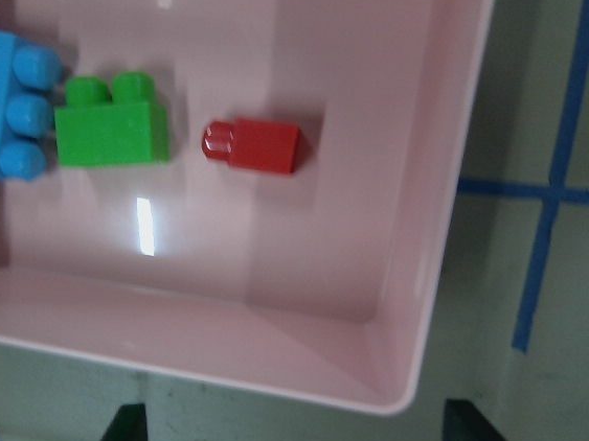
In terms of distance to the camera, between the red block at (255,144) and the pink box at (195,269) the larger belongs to the pink box.
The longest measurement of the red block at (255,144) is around 5.8 cm.
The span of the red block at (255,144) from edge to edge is 2.8 cm.
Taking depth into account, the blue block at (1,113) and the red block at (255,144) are 16.9 cm apart.
